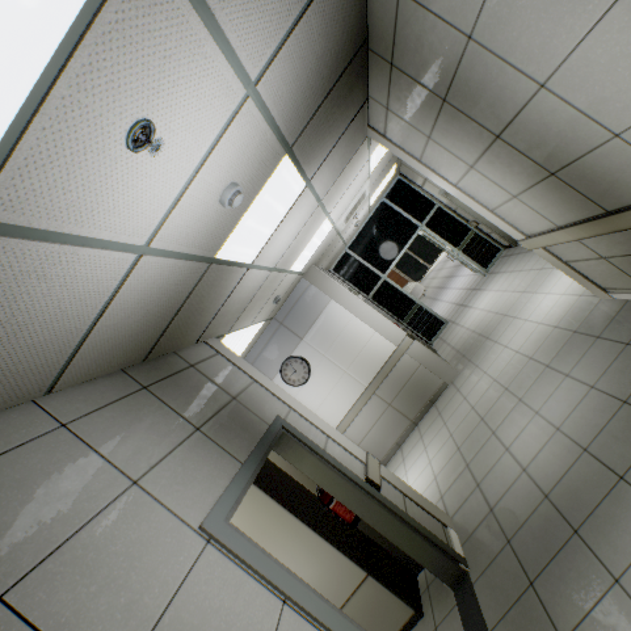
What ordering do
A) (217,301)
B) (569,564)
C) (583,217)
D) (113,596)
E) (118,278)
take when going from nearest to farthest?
(113,596) < (118,278) < (569,564) < (583,217) < (217,301)

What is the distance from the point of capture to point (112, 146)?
154 centimetres

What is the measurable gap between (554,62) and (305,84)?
1388 mm

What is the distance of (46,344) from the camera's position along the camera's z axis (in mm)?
2033

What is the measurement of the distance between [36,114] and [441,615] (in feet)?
14.8

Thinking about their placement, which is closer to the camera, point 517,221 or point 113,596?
point 113,596

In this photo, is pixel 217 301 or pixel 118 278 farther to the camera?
pixel 217 301

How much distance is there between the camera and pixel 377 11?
2.62 meters

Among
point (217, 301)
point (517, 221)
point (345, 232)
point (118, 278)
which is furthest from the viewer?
point (345, 232)

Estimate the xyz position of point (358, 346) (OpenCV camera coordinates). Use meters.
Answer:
(0.80, 0.56, 7.74)

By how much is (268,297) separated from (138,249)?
3901 millimetres

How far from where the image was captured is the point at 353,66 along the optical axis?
3.07 meters

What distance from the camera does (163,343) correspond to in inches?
136

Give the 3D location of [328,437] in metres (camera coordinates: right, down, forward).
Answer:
(0.14, 1.27, 4.47)

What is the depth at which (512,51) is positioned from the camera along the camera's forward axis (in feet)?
7.11

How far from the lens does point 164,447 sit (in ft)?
8.67

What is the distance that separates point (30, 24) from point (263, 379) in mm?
3885

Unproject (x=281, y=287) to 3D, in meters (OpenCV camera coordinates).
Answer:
(-0.53, -0.44, 6.54)

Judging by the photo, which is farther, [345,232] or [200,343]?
[345,232]

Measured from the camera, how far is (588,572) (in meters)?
2.73

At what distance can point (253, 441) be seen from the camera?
341 centimetres

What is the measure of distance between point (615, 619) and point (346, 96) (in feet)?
12.9

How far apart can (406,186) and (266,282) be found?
261 inches
